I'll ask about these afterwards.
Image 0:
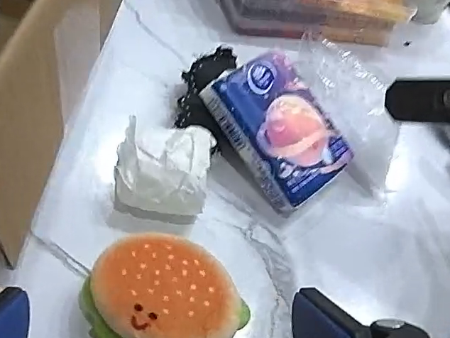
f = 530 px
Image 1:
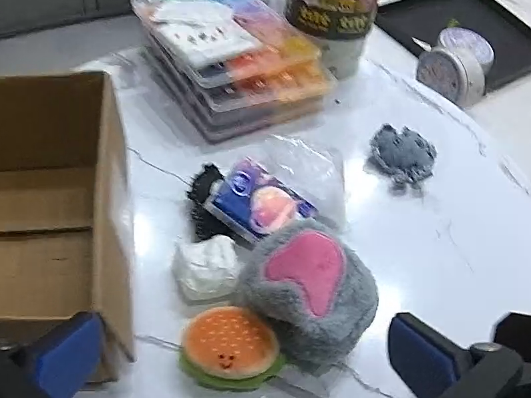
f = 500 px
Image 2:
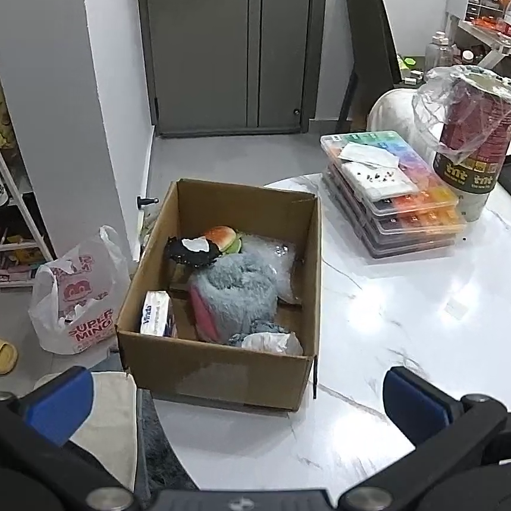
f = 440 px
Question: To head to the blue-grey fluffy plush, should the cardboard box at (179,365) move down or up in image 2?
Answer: Up.

